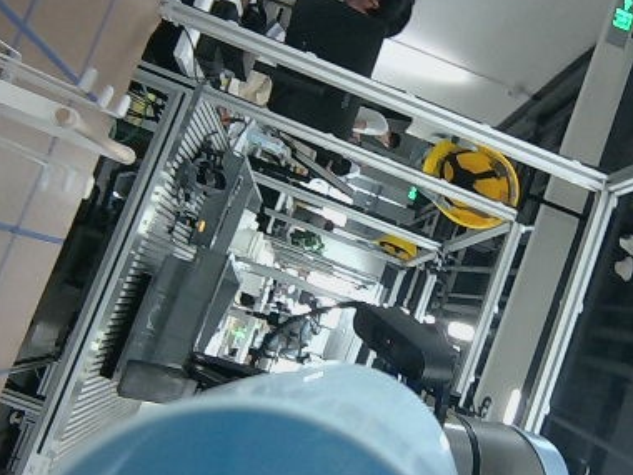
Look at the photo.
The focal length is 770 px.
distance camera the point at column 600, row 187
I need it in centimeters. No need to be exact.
141

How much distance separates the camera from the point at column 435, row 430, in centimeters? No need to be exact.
18

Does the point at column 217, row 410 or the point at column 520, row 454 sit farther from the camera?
point at column 520, row 454

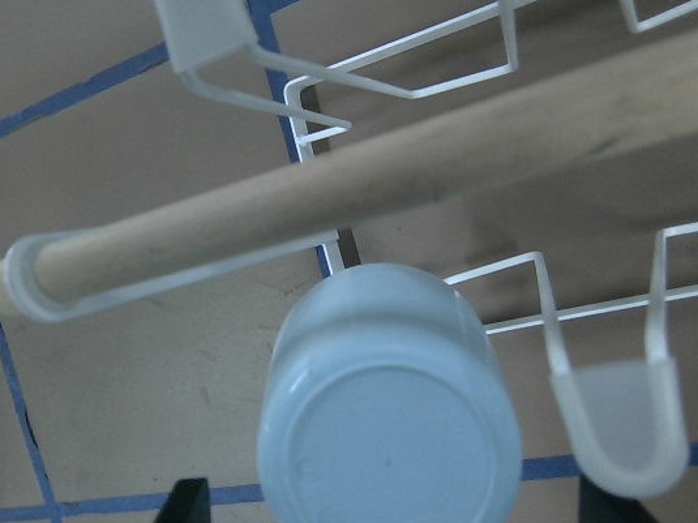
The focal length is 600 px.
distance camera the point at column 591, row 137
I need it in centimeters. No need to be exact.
9

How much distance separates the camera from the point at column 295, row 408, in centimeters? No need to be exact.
13

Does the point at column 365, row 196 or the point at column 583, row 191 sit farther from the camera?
point at column 583, row 191

